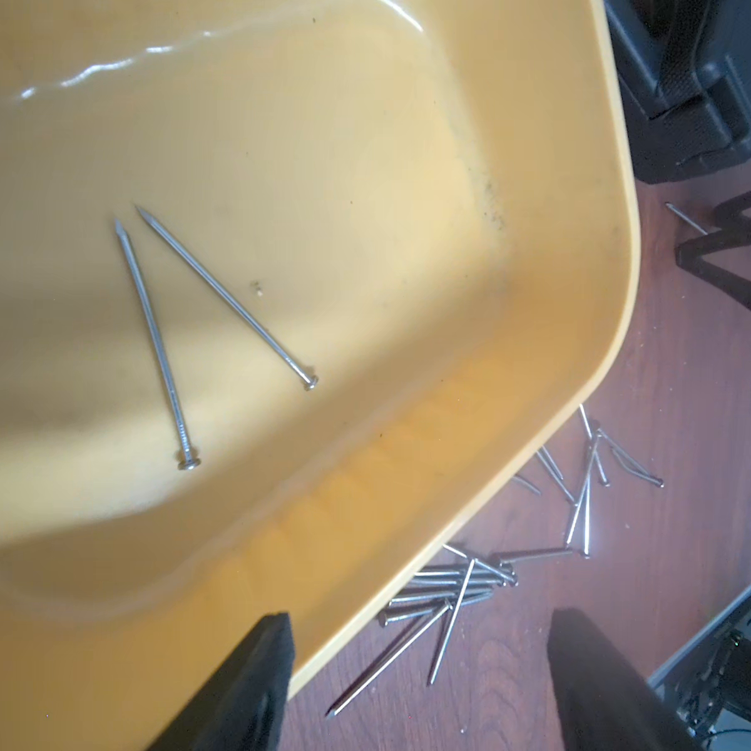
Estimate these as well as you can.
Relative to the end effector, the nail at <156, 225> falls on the left.
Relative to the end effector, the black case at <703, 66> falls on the right.
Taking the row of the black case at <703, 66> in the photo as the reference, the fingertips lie below it.
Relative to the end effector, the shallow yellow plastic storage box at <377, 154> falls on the left.
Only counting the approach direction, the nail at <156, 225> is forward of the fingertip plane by 3.0 inches.
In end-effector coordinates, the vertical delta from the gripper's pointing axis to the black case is 4.7 inches up.
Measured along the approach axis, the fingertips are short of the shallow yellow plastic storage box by 4.9 inches.
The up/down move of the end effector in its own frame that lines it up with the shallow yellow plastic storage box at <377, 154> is 3.5 inches up.
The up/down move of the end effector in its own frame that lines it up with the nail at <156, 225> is 2.8 inches up.
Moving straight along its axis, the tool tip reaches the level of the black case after 5.8 inches.
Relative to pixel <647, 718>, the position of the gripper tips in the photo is higher.
